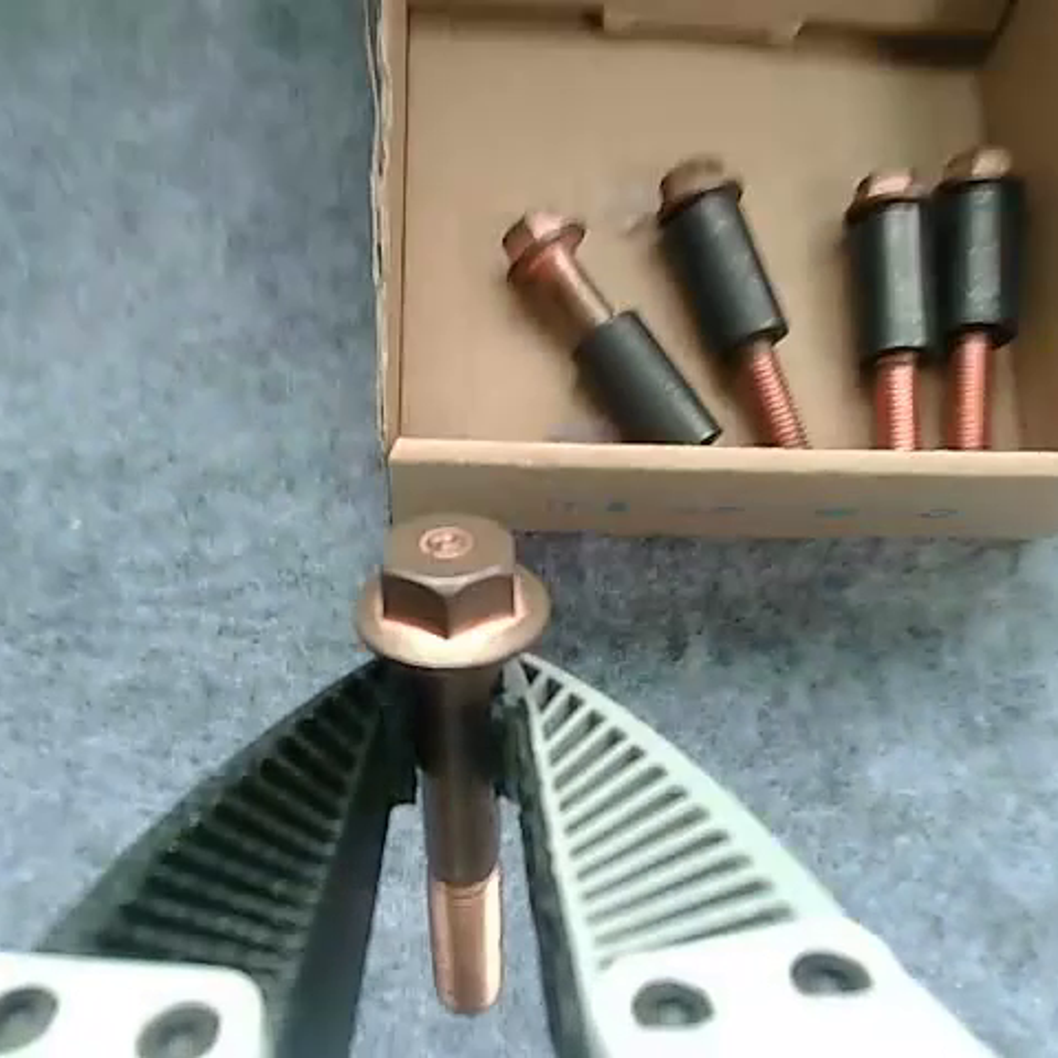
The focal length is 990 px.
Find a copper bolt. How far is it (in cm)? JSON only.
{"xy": [541, 243], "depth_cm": 21.7}
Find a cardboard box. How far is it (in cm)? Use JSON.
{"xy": [521, 104], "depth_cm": 24.6}
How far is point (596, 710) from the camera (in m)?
0.11
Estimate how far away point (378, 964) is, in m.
0.20
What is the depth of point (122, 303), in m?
0.23
